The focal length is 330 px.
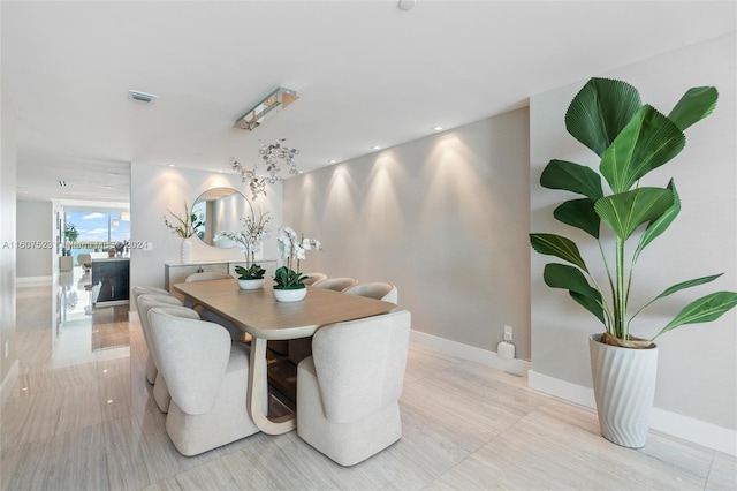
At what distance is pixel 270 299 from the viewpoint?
2619 millimetres

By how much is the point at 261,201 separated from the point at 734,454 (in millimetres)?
6347

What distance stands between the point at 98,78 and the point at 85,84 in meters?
0.19

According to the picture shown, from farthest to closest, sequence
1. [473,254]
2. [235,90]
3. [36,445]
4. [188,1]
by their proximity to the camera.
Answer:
1. [473,254]
2. [235,90]
3. [36,445]
4. [188,1]

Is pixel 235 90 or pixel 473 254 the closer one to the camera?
pixel 235 90

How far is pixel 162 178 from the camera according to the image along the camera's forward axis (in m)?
5.30

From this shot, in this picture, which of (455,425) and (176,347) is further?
(455,425)

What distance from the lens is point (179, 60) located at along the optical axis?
2172 mm

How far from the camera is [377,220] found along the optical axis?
14.9ft

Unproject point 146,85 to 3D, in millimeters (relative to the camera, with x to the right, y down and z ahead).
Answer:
(-1685, -1212, 2506)

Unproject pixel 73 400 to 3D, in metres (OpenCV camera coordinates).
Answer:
(-2.27, 1.19, 2.54)

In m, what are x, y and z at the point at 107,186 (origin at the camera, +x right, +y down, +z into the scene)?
(-5.90, -1.34, 7.46)

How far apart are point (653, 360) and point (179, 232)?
594cm

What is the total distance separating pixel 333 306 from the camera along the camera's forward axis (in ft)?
7.66

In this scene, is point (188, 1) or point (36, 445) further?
point (36, 445)

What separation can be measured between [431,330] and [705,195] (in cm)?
260

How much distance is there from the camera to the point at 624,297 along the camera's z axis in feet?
6.82

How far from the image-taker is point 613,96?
1992 millimetres

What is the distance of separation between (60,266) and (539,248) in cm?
1577

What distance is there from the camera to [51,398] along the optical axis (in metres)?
2.57

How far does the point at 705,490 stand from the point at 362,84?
3.14m

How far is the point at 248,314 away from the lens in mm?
2041

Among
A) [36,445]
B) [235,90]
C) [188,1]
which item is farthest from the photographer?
[235,90]
